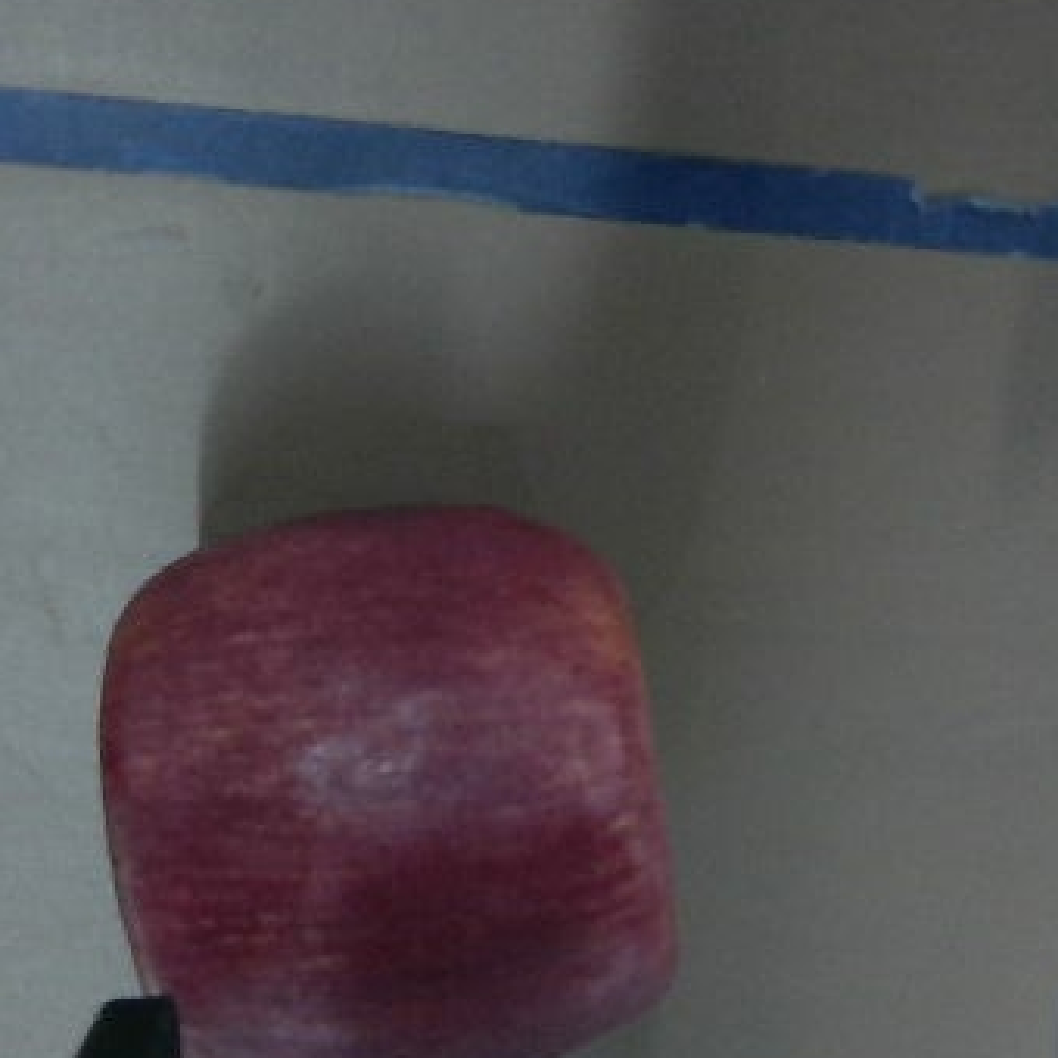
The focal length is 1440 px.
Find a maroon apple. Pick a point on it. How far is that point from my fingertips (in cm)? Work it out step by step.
Where the fingertips would meet: at (612, 1024), depth ≈ 16.0 cm
Maroon apple: at (384, 819), depth ≈ 16.1 cm
Ahead = object depth - fingertip depth = 16.1 - 16.0 = 0.1 cm
Right of the fingertips ≈ -2.5 cm
Down from the fingertips ≈ -2.3 cm
Straight-line distance = √(ahead² + right² + down²) = √(0.1² + (-2.5)² + (-2.3)²) = 3.4 cm
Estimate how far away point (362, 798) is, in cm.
16.1
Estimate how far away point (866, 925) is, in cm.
25.1
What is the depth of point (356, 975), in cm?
16.3
